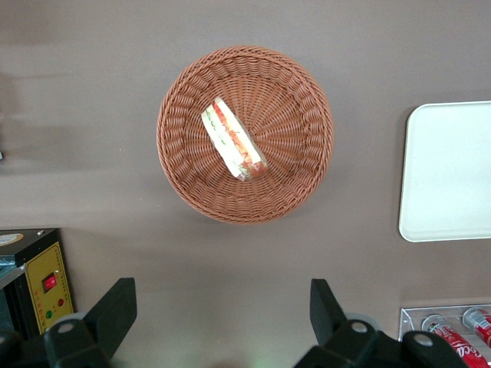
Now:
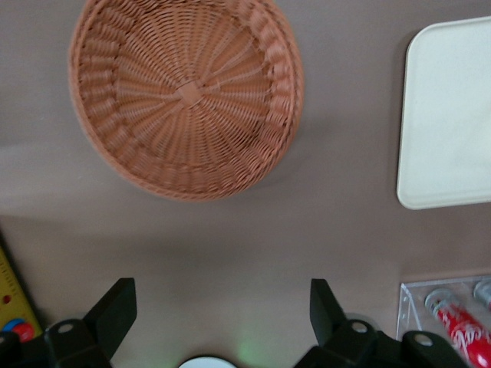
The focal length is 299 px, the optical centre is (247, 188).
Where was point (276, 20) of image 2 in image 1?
[317, 93]
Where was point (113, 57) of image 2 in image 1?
[188, 109]
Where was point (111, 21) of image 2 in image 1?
[195, 84]
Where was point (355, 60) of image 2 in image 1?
[369, 124]
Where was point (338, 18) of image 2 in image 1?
[358, 93]
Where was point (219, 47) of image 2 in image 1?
[270, 107]
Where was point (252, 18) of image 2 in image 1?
[297, 90]
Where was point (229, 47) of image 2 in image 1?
[277, 108]
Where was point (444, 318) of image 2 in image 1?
hidden
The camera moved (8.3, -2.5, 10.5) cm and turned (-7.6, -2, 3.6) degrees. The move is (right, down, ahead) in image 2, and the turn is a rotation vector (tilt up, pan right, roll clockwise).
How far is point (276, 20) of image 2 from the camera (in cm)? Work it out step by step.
Match in image 1: (317, 93)
Lens distortion: small
Without the rotation = (317, 93) rotated by (7.6, 2, -3.6) degrees = (324, 41)
Disparity in x = 324 - 276 = 48 px
Pixels from centre = 324 - 247 = 77 px
Depth = (focal length * move right - pixels from centre * move ahead) / disparity = (299 * 8.3 - 77 * 10.5) / 48 = (2481.7 - 808.5) / 48 = 1673.2 / 48 = 34.9 cm
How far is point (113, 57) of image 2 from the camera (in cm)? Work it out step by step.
Match in image 1: (188, 109)
Lens distortion: small
Without the rotation = (188, 109) rotated by (7.6, 2, -3.6) degrees = (190, 69)
Disparity in x = 190 - 113 = 77 px
Pixels from centre = 190 - 247 = -57 px
Depth = (focal length * move right - pixels from centre * move ahead) / disparity = (299 * 8.3 - (-57) * 10.5) / 77 = (2481.7 - (-598.5)) / 77 = 3080.2 / 77 = 40.0 cm
